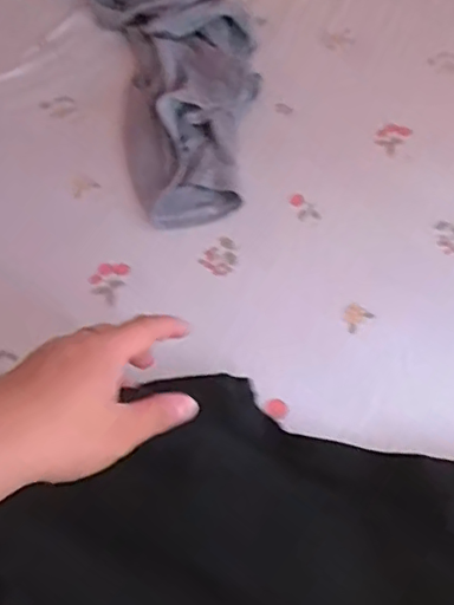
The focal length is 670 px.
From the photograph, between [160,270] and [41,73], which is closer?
[160,270]

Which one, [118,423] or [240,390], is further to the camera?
[240,390]

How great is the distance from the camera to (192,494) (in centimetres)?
40.6

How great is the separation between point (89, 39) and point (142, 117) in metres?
0.150

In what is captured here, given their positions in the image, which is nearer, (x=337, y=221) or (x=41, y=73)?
(x=337, y=221)

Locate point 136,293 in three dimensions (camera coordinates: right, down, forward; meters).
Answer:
(-0.069, -0.007, 0.521)

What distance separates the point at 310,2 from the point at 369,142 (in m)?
0.207

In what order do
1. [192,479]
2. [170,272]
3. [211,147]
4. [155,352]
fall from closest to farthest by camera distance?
[192,479] < [155,352] < [170,272] < [211,147]

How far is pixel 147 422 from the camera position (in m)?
0.386

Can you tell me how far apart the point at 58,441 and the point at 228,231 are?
0.252m

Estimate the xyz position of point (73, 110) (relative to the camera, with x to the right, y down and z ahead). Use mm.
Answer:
(-139, -175, 634)

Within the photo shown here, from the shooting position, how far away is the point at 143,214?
21.95 inches

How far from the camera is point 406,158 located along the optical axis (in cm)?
58.0

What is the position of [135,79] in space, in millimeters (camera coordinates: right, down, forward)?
(-84, -206, 640)

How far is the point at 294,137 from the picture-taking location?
23.51 inches

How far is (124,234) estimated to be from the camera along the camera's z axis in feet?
1.807

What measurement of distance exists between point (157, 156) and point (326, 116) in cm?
16.0

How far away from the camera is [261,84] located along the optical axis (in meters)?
0.627

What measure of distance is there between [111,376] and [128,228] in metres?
0.203

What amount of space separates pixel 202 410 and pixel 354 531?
4.69 inches

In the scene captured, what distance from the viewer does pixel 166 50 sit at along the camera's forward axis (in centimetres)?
63.3

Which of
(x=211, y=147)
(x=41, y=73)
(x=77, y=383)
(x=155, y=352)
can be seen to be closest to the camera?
(x=77, y=383)

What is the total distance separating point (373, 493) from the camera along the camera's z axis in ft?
1.340
